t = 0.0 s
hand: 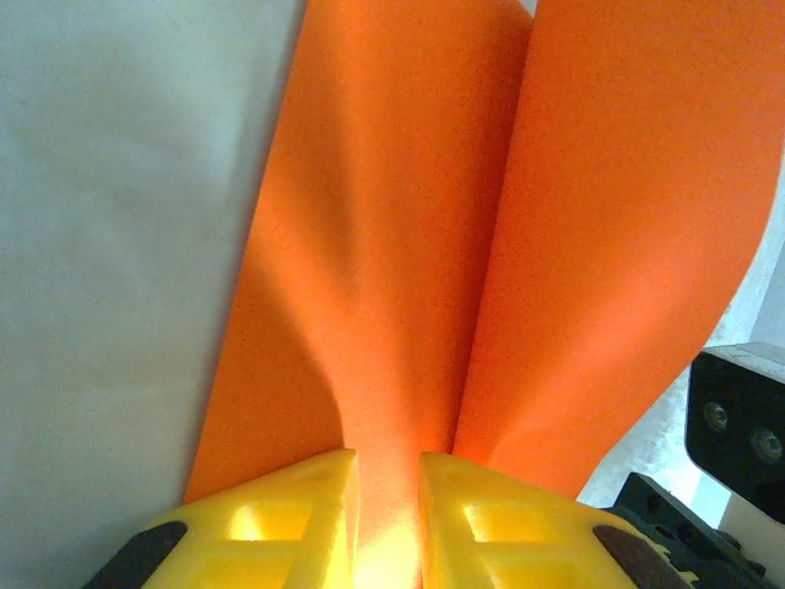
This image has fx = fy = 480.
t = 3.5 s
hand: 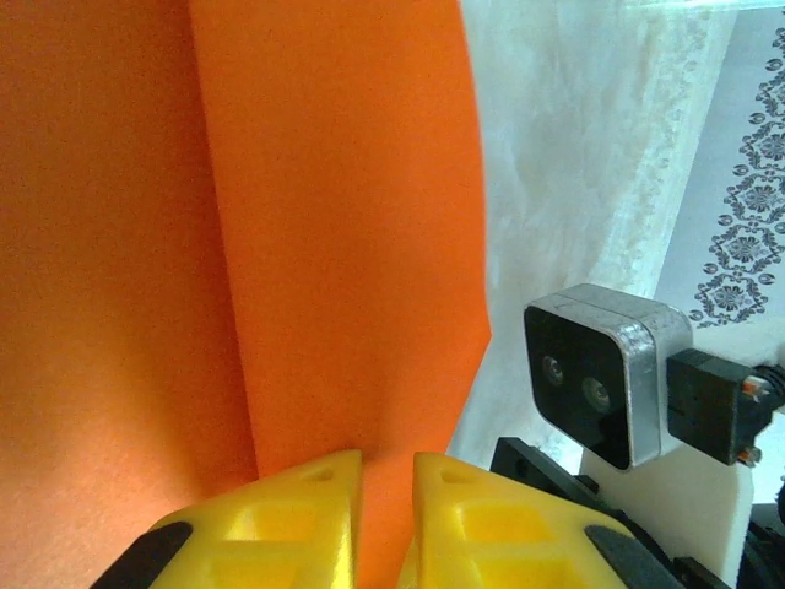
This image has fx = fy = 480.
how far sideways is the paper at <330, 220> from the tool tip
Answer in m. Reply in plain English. For the fingers to line up with the paper at <330, 220>, the hand should shift 0.010 metres left.
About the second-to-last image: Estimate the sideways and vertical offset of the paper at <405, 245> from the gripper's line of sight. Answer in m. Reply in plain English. To line the gripper up with the paper at <405, 245>, it should move 0.003 metres right and 0.043 metres up.
